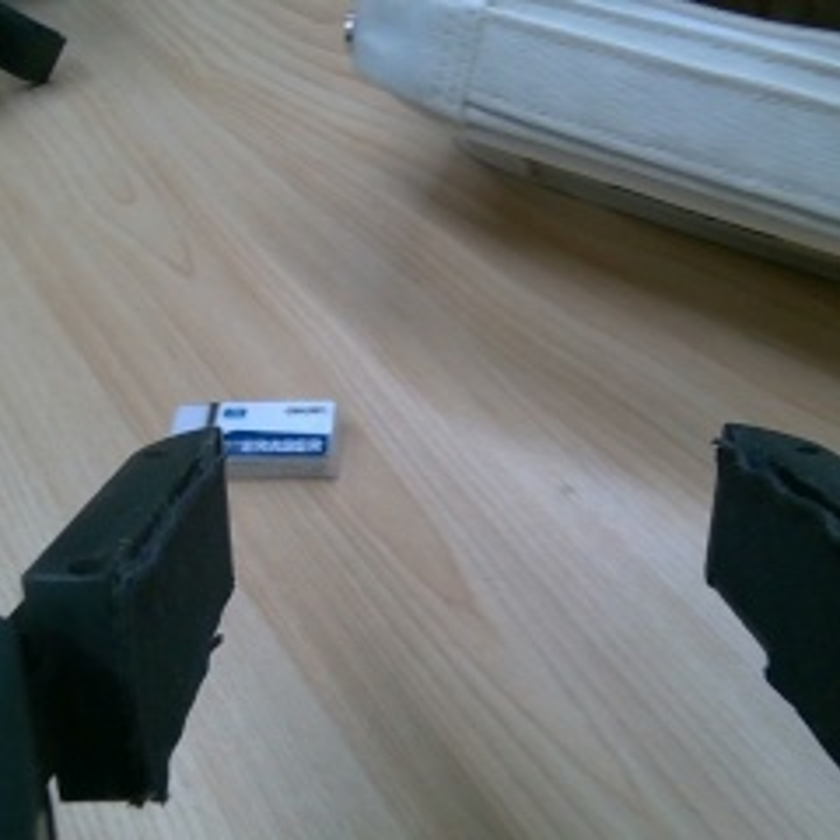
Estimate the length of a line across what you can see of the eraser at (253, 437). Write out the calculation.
Physical size ≈ 1.9 cm
Edges: (253, 400), (253, 474)
Apparent size = 474 − 400 = 74 px
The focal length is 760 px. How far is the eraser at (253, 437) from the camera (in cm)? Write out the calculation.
Distance = focal length × physical size / apparent size = 760 × 1.9 / 74 = 19.5 cm
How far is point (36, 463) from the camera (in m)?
0.20
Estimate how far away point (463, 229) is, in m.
0.25
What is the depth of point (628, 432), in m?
0.20
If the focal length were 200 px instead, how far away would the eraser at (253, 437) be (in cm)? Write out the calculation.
Distance = focal length × physical size / apparent size = 200 × 1.9 / 74 = 5.1 cm
